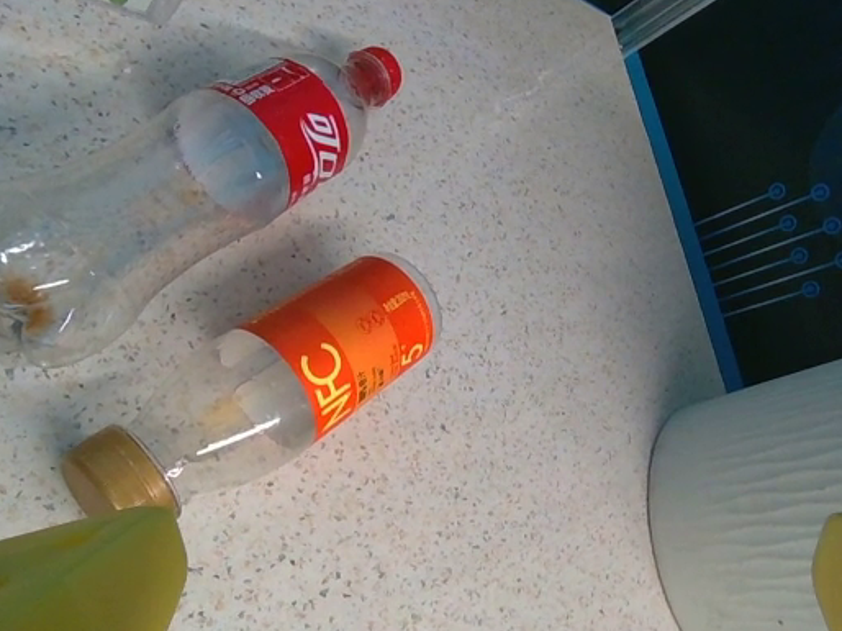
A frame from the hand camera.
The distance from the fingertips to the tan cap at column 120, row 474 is 16.3 cm.
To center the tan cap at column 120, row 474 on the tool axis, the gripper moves 12.1 cm to the left and 6.7 cm down.
